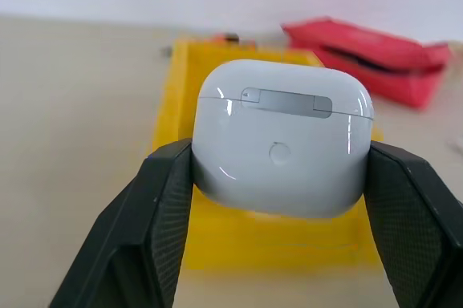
How much is the width of the white case at (x=282, y=134)?
a) 3.3 cm b) 5.0 cm
-> b
How far does the white case at (x=282, y=134) lie from the point of view of this shot?
a) 17.0 cm b) 4.5 cm c) 8.7 cm d) 33.2 cm
-> c
